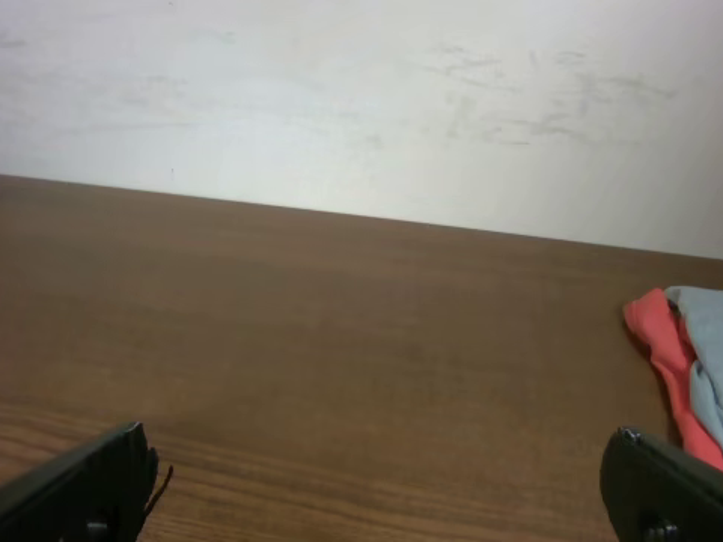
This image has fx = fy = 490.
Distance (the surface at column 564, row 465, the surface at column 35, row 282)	47.1 cm
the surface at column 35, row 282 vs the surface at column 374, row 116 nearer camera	the surface at column 35, row 282
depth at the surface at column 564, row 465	30.3 cm
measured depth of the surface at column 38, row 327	40.1 cm
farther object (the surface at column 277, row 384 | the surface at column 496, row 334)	the surface at column 496, row 334
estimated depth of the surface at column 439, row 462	30.3 cm
